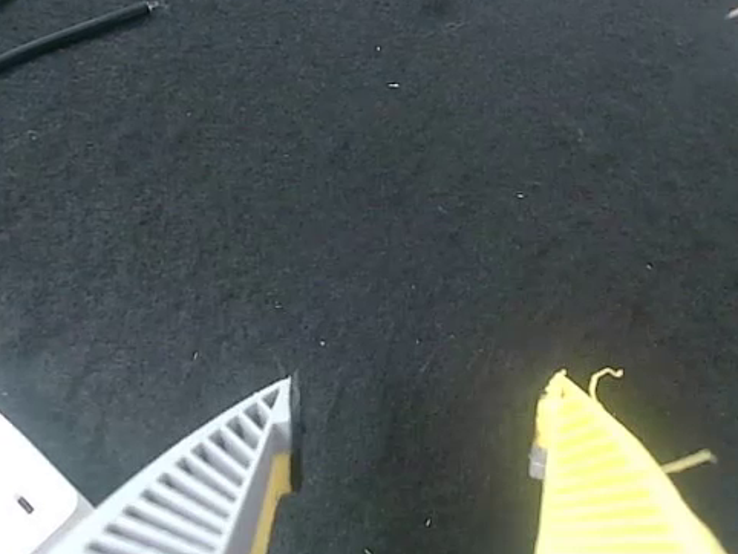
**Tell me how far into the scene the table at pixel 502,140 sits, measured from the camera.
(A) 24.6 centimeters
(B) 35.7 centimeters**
A

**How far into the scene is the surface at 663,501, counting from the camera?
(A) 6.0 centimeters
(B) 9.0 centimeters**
B

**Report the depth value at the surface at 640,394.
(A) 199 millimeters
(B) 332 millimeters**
A

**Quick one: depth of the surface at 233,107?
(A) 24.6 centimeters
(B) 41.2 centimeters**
A

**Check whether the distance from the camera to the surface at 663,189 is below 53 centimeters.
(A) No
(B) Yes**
B

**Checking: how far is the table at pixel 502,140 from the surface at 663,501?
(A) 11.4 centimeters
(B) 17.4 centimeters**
B

